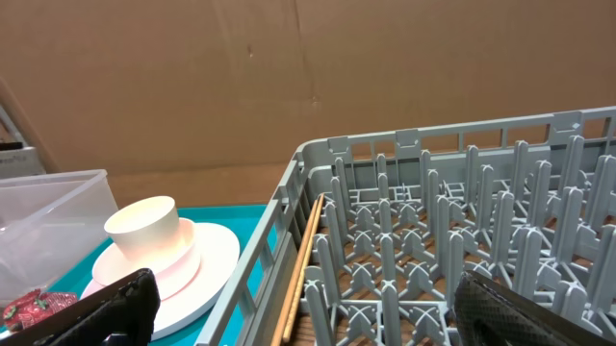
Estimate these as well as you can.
> The grey dish rack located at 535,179, the pink plate located at 191,302: which is nearer to the fingertips?
pink plate
> Need the left-right offset of the thin wooden stick located at 315,224 wrt the fingertips. Measure in mm. Use signs: + is right.
+11
> The thin wooden stick located at 315,224: still ahead of the fingertips after they advance 620mm in the direction they face? Write 1 for yes and 0 for no.
0
